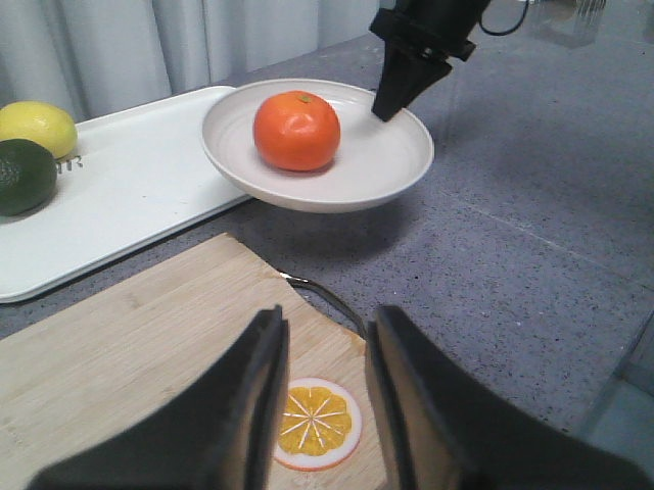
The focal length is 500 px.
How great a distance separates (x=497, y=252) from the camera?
437 millimetres

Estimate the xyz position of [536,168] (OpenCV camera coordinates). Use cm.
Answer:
(23.0, -5.9, 55.5)

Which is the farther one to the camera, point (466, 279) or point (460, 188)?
point (460, 188)

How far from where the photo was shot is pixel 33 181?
458mm

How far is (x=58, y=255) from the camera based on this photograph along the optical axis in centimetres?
43.1

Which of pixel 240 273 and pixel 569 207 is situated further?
pixel 569 207

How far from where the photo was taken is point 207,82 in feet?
2.533

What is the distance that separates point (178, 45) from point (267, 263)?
457 millimetres

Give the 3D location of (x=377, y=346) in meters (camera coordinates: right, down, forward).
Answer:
(0.011, 0.027, 0.111)

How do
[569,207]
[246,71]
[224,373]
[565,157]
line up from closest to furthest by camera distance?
[224,373] < [569,207] < [565,157] < [246,71]

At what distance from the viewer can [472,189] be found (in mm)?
521

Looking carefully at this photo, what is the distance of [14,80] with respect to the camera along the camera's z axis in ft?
1.967

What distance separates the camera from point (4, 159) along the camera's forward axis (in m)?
0.446

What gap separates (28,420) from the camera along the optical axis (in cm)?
29.3

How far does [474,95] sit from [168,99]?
430 millimetres

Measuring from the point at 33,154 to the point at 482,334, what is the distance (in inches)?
16.54

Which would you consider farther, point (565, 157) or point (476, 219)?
point (565, 157)

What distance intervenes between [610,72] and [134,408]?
0.821 metres

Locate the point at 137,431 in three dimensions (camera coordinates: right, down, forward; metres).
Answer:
(-0.026, 0.028, 0.069)

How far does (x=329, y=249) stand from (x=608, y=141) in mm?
394

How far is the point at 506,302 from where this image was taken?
0.389m

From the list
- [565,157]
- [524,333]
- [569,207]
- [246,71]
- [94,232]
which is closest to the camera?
[524,333]

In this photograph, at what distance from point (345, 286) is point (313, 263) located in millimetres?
39
